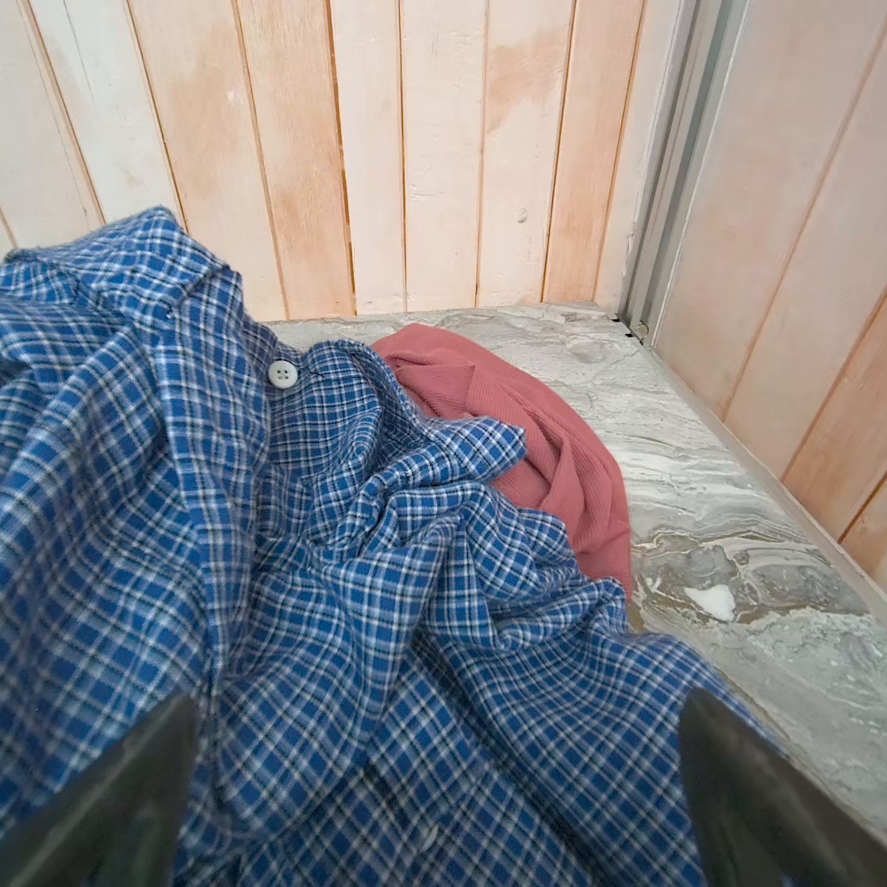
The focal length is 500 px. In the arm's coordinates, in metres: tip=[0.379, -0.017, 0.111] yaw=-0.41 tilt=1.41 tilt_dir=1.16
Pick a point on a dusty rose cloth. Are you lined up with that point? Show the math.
Dusty rose cloth: pixel (565, 482)
Going straight down, the gripper lands at: (438, 847)
Gap right in the picture: about 0.062 m
Gap up in the picture: about 0.133 m
Picture right, in the arm's axes = (cos(yaw), sin(yaw)) = (cos(-0.41), sin(-0.41)) = (0.917, -0.399)
Picture up, in the arm's axes = (-sin(yaw), cos(yaw)) = (0.399, 0.917)
Move = gap right * picture right + gap up * picture up = 0.062 * (0.917, -0.399) + 0.133 * (0.399, 0.917) = (0.110, 0.097) m
Goal = tip + move = (0.379, -0.017) + (0.110, 0.097) = (0.489, 0.080) m
Length of the move = sqrt(0.110^2 + 0.097^2) = 0.147 m
Lined up (within 0.02 m)? 0.147 >= 0.02, so no
